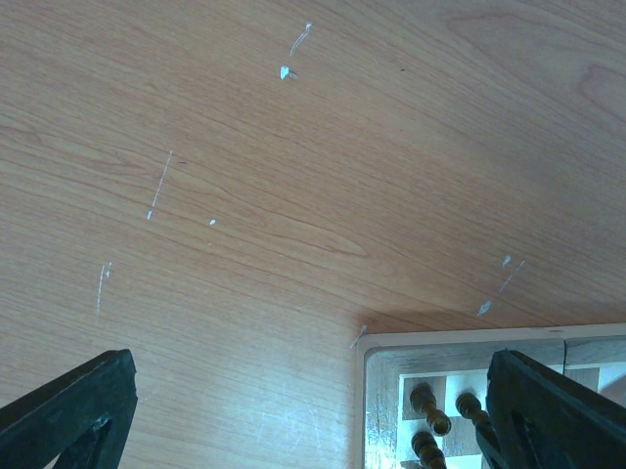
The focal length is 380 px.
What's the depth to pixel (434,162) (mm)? 264 mm.
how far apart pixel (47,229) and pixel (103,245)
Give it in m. 0.035 m.
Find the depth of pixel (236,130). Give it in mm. 245 mm.
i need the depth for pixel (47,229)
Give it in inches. 9.4 in.
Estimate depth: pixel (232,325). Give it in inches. 10.2 in.
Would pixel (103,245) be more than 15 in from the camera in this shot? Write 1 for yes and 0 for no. 0
